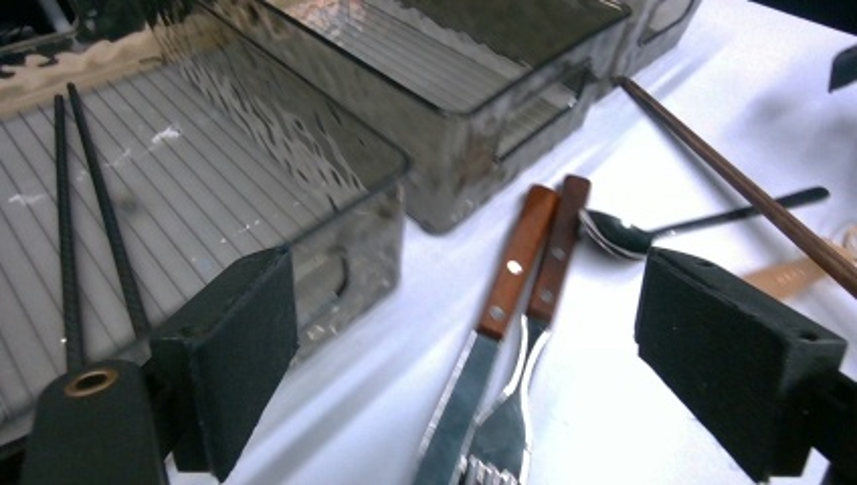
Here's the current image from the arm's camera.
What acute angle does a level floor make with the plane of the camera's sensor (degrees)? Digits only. 37
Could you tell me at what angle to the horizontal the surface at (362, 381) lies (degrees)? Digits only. 0
